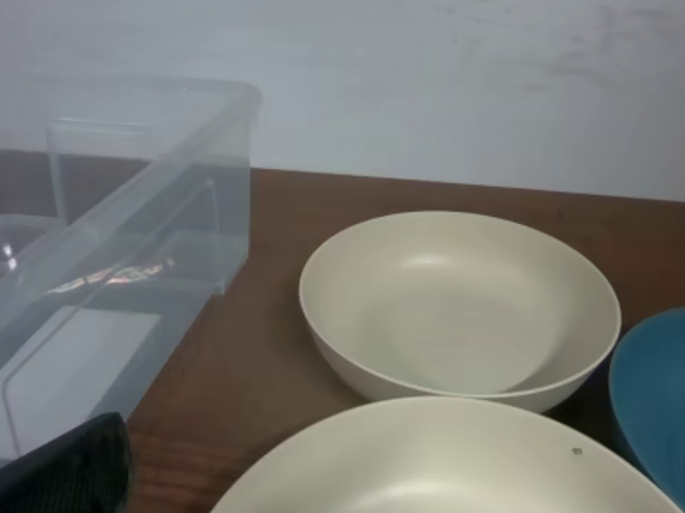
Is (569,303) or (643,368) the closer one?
(643,368)

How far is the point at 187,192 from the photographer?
347mm

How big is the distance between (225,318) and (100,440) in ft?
1.03

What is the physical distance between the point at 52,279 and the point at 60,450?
159 mm

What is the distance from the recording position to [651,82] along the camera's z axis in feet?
1.70

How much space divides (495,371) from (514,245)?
0.382ft

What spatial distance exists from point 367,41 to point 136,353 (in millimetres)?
382

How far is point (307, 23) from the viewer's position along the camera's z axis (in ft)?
1.83

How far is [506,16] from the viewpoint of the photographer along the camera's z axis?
0.52 metres

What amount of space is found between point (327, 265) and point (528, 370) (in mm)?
153

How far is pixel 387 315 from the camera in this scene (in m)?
0.40

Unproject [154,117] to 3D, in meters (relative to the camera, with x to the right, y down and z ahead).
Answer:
(-0.148, -0.111, 0.455)

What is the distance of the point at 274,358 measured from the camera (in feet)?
1.20

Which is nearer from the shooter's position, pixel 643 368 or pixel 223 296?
pixel 643 368

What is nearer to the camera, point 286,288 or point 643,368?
point 643,368

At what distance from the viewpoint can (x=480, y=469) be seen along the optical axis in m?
0.27

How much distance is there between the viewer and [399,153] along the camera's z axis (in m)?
0.61

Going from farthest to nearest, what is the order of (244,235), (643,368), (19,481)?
(244,235)
(643,368)
(19,481)

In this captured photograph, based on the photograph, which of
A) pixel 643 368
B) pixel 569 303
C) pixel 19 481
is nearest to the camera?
pixel 19 481

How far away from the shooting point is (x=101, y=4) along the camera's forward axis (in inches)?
23.15

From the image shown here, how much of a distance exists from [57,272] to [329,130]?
42.1cm

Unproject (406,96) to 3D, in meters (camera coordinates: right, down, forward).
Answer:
(0.068, -0.168, 0.576)

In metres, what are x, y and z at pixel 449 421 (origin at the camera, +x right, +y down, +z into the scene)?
(0.053, 0.080, 0.269)
